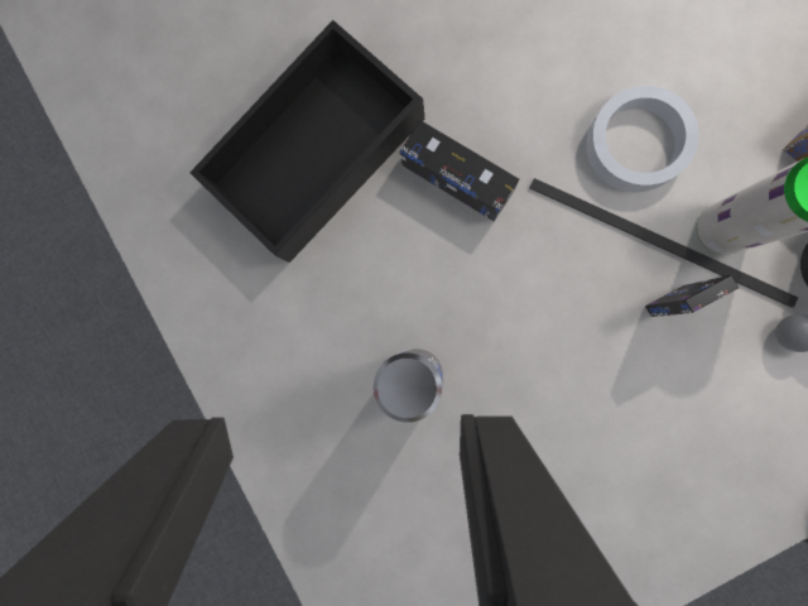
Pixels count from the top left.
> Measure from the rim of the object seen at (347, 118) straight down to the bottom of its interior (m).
0.04
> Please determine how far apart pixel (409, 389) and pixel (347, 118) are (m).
0.31
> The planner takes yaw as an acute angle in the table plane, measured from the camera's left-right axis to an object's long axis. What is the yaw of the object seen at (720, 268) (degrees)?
27
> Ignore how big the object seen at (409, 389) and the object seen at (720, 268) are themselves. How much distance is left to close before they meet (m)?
0.20
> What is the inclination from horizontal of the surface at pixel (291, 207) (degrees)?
0
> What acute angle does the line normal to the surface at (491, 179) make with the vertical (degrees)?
0
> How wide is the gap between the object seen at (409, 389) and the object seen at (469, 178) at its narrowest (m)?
0.15
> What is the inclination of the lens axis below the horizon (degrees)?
84
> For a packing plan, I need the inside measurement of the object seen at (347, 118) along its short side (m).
0.11
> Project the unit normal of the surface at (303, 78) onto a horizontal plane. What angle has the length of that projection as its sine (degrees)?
89
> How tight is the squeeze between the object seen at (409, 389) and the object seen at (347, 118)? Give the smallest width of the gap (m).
0.15
